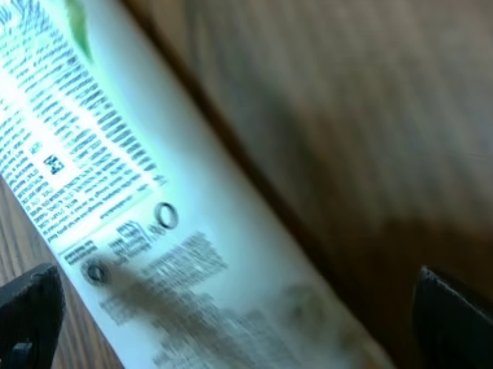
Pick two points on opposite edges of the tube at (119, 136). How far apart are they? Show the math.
Actual size ≈ 4.9 cm
Edges: (25, 208), (183, 89)
Apparent size = √((183 - 25)² + (208 - 89)²) = 198 px
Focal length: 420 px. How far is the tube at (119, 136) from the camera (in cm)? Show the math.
Depth = focal length × actual size / apparent size = 420 × 4.9 / 198 = 10.4 cm
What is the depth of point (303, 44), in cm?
12.9
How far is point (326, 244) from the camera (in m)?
0.128
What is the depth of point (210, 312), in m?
0.097
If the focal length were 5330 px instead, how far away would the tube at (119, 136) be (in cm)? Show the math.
Depth = focal length × actual size / apparent size = 5330 × 4.9 / 198 = 131.9 cm
